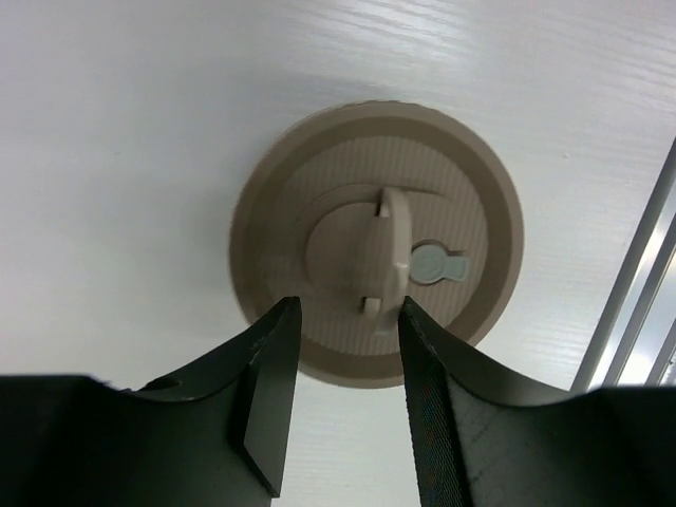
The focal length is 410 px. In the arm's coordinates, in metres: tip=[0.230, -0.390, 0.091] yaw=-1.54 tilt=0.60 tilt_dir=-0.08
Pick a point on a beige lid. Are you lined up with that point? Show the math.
Beige lid: at (454, 211)
Going straight down, the gripper lands at: (343, 292)
Error right in the image ≈ 0.043 m
Error up in the image ≈ 0.032 m
Image right, in the arm's axes = (cos(yaw), sin(yaw)) = (cos(-1.54), sin(-1.54)) = (0.031, -1.000)
Image up, in the arm's axes = (-sin(yaw), cos(yaw)) = (1.000, 0.031)
Move = error right × image right + error up × image up = 0.043 × (0.031, -1.000) + 0.032 × (1.000, 0.031) = (0.033, -0.042) m
Goal = tip + move = (0.230, -0.390) + (0.033, -0.042) = (0.263, -0.432) m
Distance to move = √(0.033² + (-0.042)²) = 0.053 m
Lined up (within 0.02 m)? 0.053 ≥ 0.02, so no
